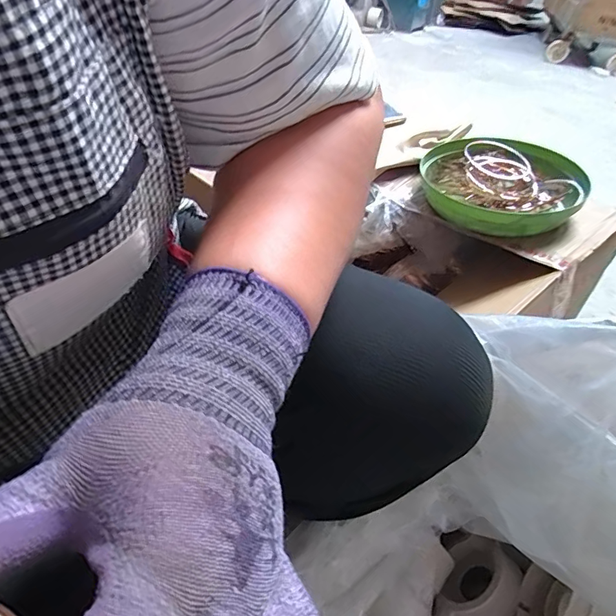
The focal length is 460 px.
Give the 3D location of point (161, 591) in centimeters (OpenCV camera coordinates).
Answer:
(-3.8, 7.4, 12.0)

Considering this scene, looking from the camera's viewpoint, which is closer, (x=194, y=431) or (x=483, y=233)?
(x=194, y=431)

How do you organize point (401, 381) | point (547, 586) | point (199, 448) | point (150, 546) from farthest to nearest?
point (547, 586)
point (401, 381)
point (199, 448)
point (150, 546)

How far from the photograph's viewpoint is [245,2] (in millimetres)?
200

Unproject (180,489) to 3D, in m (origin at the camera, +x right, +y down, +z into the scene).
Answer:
(-0.038, 0.053, 0.136)

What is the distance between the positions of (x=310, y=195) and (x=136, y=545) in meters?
0.18

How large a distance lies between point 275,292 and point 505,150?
641mm

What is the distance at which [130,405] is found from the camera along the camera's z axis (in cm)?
15.7

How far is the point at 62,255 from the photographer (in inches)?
6.43

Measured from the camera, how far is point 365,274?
36.1 cm

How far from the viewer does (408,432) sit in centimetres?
33.2

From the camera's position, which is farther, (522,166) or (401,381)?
(522,166)

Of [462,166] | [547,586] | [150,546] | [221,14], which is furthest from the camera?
[462,166]

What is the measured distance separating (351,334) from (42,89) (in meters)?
0.27

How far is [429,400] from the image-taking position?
1.084 feet

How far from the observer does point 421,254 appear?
0.74 meters

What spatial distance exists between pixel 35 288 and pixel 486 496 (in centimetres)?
36.7

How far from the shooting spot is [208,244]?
232 mm

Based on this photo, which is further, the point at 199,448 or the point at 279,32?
the point at 279,32

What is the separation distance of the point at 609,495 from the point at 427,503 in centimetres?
16.9

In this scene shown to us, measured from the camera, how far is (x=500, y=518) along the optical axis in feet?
1.22

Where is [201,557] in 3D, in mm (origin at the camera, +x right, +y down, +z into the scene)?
(-29, 69, 127)

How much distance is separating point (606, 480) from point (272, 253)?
0.26m
